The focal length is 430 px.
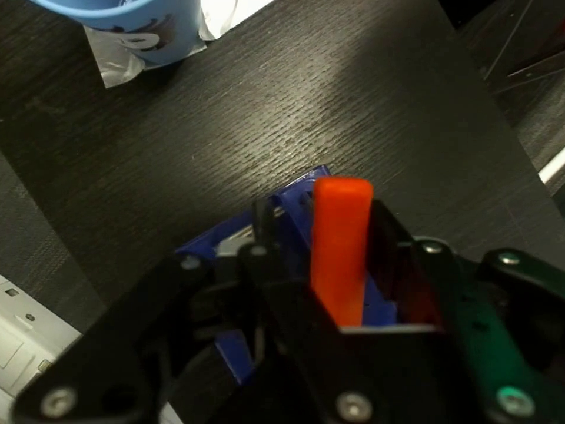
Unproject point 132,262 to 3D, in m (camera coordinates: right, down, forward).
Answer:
(-0.110, 0.037, 0.309)

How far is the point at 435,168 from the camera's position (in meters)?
0.317

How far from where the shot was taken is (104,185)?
30.5 cm

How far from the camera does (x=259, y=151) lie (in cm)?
30.9

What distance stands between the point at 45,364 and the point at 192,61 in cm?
115.2

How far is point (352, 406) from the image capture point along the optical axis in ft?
0.237

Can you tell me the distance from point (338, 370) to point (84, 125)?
0.936 ft

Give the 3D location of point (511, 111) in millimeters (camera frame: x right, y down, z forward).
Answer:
(682, -301, 1331)

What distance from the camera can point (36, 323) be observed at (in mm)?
1214

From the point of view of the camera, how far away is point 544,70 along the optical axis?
60.0cm

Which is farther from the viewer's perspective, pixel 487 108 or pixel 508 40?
pixel 508 40

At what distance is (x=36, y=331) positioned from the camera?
3.890 ft

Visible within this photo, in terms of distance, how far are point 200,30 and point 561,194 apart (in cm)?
139.1

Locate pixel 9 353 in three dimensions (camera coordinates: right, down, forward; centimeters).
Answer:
(-74.6, 38.7, 113.2)

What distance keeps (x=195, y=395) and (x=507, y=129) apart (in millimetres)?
299

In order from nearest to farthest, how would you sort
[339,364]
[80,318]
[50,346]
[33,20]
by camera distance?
[339,364] < [33,20] < [50,346] < [80,318]

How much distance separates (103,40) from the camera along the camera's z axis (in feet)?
0.972

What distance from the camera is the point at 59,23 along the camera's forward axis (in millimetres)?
295

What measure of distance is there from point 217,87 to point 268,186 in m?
0.080

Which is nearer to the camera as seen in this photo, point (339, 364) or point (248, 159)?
point (339, 364)

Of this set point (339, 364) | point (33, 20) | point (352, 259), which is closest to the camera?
point (339, 364)

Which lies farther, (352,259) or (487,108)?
(487,108)
